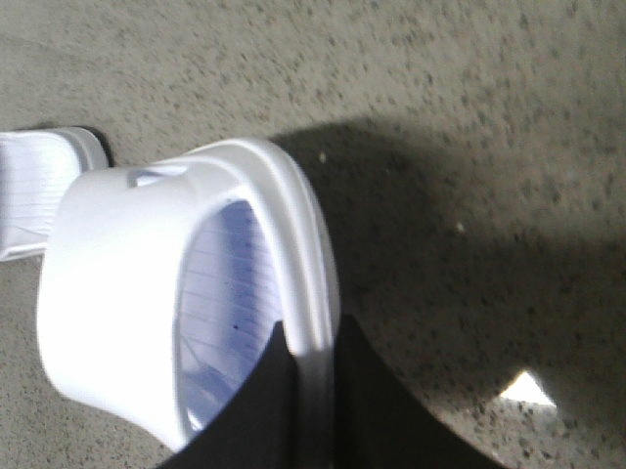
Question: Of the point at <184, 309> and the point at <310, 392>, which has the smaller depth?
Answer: Of the point at <184, 309> and the point at <310, 392>, the lower depth value goes to the point at <310, 392>.

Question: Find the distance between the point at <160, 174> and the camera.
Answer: The point at <160, 174> appears at a camera distance of 154mm.

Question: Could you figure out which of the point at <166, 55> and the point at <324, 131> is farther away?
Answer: Between the point at <166, 55> and the point at <324, 131>, the more distant from the lens is the point at <166, 55>.

